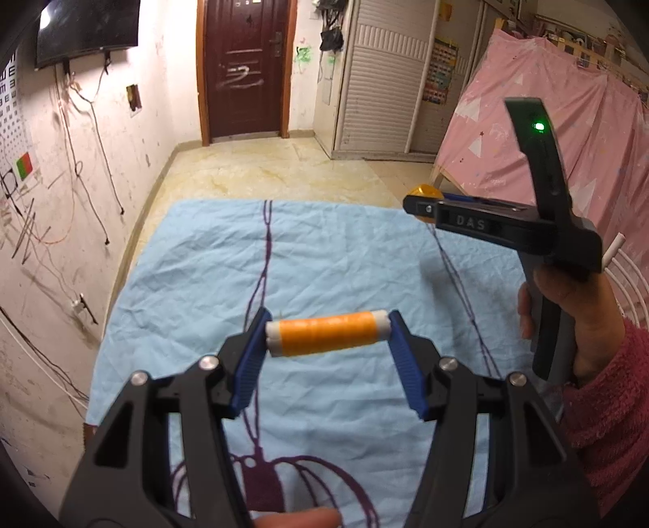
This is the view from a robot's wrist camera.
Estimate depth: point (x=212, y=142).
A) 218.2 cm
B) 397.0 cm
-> A
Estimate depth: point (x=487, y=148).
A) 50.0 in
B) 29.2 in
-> A
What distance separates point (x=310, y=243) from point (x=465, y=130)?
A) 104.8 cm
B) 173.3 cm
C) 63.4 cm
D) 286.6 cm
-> B
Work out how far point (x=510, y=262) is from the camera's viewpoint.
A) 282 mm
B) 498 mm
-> A
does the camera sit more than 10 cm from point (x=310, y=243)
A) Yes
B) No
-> A
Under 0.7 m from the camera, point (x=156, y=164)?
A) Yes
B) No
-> B
